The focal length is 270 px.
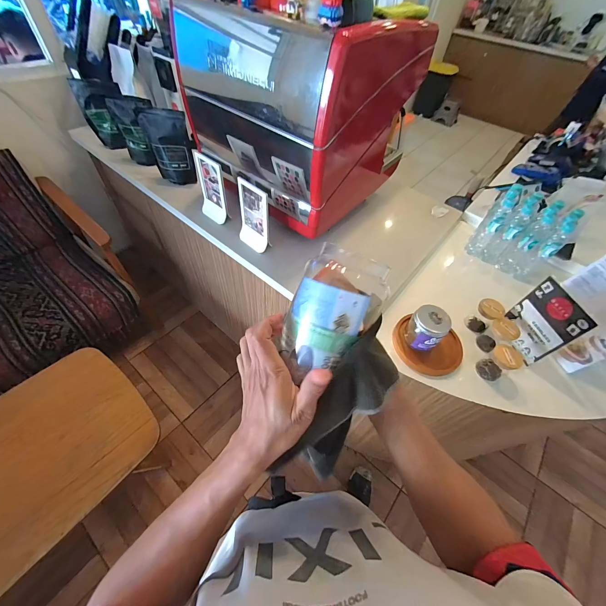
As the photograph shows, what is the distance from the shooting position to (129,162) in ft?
3.787

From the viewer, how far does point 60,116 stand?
1417mm

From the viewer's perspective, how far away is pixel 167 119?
3.105 ft

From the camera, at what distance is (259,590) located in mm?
218

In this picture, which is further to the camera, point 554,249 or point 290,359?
point 554,249

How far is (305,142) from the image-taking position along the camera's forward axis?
645 millimetres

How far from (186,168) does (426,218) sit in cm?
95.4

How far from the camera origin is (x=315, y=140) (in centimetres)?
62.6

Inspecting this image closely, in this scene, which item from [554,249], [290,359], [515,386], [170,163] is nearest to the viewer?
[290,359]

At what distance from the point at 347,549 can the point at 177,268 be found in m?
1.554

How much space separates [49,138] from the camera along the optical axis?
56.64 inches

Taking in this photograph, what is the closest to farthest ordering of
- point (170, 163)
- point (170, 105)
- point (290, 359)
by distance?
point (290, 359), point (170, 163), point (170, 105)

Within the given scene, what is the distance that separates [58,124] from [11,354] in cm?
120.9

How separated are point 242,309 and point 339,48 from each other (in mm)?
949

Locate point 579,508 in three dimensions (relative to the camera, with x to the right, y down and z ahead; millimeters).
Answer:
(1327, 991, 1331)

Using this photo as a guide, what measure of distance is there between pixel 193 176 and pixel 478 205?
1159mm

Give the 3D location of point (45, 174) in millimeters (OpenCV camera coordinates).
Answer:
(-1435, -713, 1496)

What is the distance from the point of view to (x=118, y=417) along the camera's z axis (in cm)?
96.7

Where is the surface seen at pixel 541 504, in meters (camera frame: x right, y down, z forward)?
(1.140, 0.966, 1.321)

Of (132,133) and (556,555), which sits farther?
(556,555)

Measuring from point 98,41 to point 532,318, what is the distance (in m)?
1.871

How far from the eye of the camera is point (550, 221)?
0.848 m

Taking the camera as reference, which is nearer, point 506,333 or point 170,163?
point 506,333
